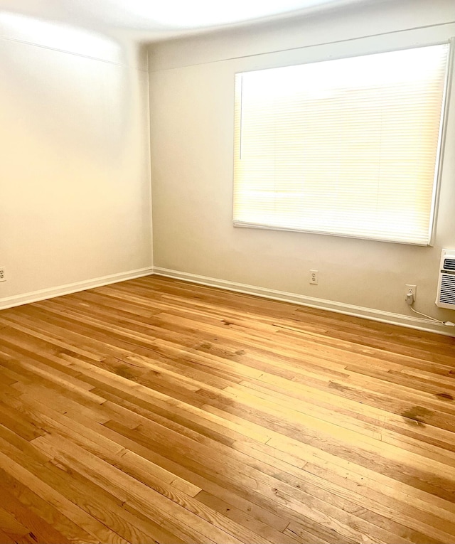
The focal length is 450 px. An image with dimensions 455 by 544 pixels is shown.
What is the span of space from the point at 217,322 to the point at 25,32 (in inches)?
122

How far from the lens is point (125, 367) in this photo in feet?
9.81

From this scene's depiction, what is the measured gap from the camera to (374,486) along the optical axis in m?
1.89

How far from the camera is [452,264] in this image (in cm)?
345

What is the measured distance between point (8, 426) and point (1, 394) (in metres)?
0.38

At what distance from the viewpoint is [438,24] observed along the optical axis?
335 centimetres

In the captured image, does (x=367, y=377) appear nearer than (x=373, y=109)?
Yes

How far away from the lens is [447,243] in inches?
139

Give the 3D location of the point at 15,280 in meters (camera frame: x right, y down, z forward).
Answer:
(-2.00, 0.08, 4.23)

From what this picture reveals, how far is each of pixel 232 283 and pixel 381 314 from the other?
1.64m

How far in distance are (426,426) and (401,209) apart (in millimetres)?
1928

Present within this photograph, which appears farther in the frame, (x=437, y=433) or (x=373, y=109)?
(x=373, y=109)

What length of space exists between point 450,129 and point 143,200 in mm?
3370

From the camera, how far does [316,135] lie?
407 centimetres

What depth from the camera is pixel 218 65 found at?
181 inches

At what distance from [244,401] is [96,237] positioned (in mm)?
3006

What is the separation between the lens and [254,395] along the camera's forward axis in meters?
2.66

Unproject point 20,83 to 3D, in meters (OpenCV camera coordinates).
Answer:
(-1.86, -1.69, 4.02)

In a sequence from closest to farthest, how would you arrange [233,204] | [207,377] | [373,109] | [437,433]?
[437,433] < [207,377] < [373,109] < [233,204]

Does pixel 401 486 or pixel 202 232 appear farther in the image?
pixel 202 232

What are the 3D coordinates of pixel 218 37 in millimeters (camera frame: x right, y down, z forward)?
(-90, -2376, 4535)

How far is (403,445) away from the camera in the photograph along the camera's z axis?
218 centimetres

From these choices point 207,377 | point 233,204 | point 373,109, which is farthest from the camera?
point 233,204
